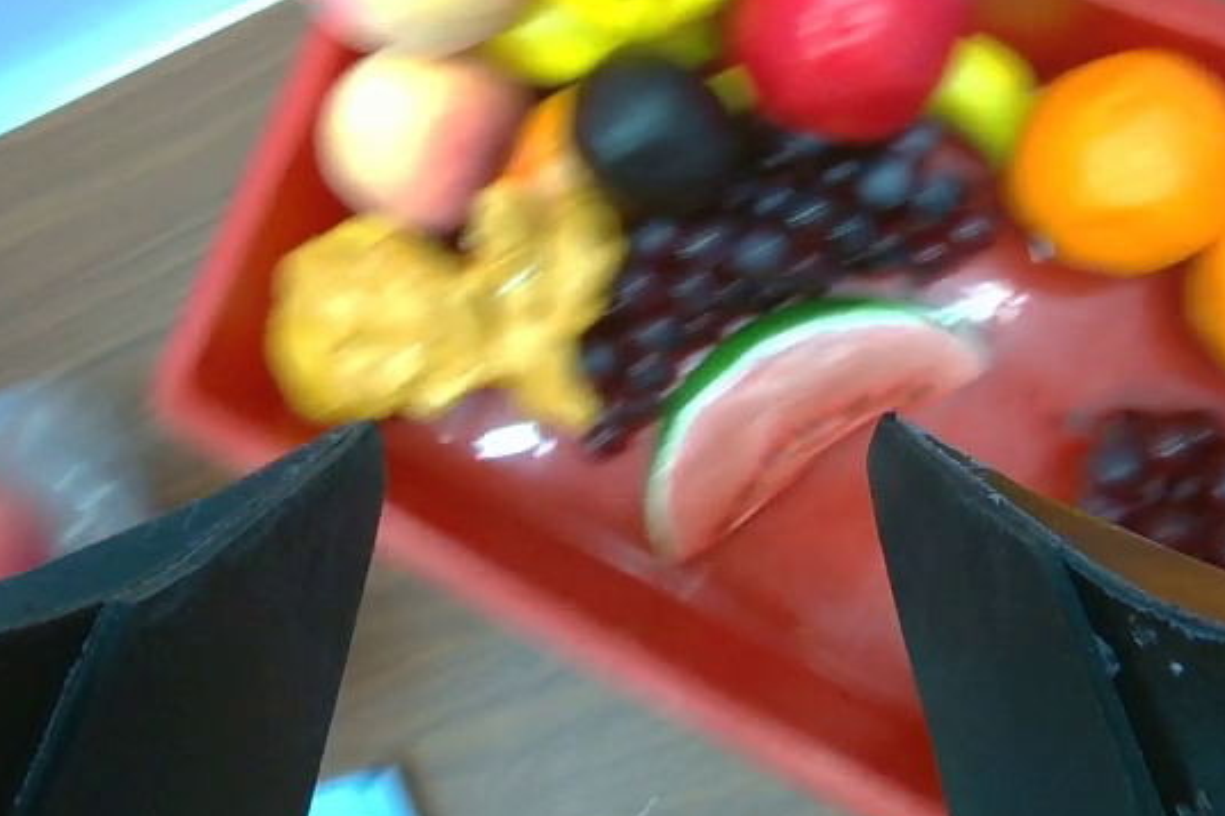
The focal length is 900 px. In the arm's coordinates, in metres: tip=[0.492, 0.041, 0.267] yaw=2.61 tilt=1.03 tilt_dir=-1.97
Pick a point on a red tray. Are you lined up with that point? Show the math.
Red tray: pixel (636, 625)
Where the gripper would land if lowered straight down: (750, 447)
Error right in the picture ≈ -0.042 m
Error up in the picture ≈ -0.067 m
Picture right, in the arm's axes = (cos(yaw), sin(yaw)) = (cos(2.61), sin(2.61)) = (-0.862, 0.507)
Picture up, in the arm's axes = (-sin(yaw), cos(yaw)) = (-0.507, -0.862)
Move = error right * picture right + error up * picture up = -0.042 * (-0.862, 0.507) + (-0.067) * (-0.507, -0.862) = (0.070, 0.036) m
Target = tip + move = (0.492, 0.041) + (0.070, 0.036) = (0.562, 0.077) m
Length of the move = sqrt(0.070^2 + 0.036^2) = 0.079 m
Lined up (within 0.02 m)? 0.079 >= 0.02, so no
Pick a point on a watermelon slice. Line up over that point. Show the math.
Watermelon slice: pixel (796, 408)
Where the gripper would land if lowered straight down: (750, 447)
Error right in the picture ≈ 0.019 m
Error up in the picture ≈ 0.015 m
Picture right, in the arm's axes = (cos(yaw), sin(yaw)) = (cos(2.61), sin(2.61)) = (-0.862, 0.507)
Picture up, in the arm's axes = (-sin(yaw), cos(yaw)) = (-0.507, -0.862)
Move = error right * picture right + error up * picture up = 0.019 * (-0.862, 0.507) + 0.015 * (-0.507, -0.862) = (-0.024, -0.003) m
Target = tip + move = (0.492, 0.041) + (-0.024, -0.003) = (0.468, 0.038) m
Length of the move = sqrt((-0.024)^2 + (-0.003)^2) = 0.024 m
Already lined up (within 0.02 m)? 0.024 >= 0.02, so no
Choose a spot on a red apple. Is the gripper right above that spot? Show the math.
Red apple: pixel (853, 19)
Where the gripper would land if lowered straight down: (750, 447)
Error right in the picture ≈ 0.044 m
Error up in the picture ≈ 0.130 m
Picture right, in the arm's axes = (cos(yaw), sin(yaw)) = (cos(2.61), sin(2.61)) = (-0.862, 0.507)
Picture up, in the arm's axes = (-sin(yaw), cos(yaw)) = (-0.507, -0.862)
Move = error right * picture right + error up * picture up = 0.044 * (-0.862, 0.507) + 0.130 * (-0.507, -0.862) = (-0.104, -0.090) m
Target = tip + move = (0.492, 0.041) + (-0.104, -0.090) = (0.388, -0.049) m
Length of the move = sqrt((-0.104)^2 + (-0.090)^2) = 0.138 m
Lined up (within 0.02 m)? 0.138 >= 0.02, so no
